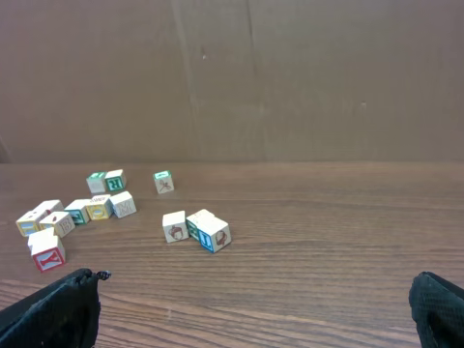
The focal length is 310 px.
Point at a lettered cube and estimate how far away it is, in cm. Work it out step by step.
Pixel: (59, 221)
Endpoints: (50, 213), (66, 234)
Size in pixels = √((66 - 50)² + (234 - 213)²) = 26 px
Actual size ≈ 4.0 cm
Distance = focal length · actual size / size in pixels = 310 · 4.0 / 26 = 47.7 cm
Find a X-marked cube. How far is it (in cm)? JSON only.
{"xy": [115, 179], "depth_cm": 59.8}
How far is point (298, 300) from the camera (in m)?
0.323
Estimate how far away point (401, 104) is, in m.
0.548
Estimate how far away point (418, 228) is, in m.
0.405
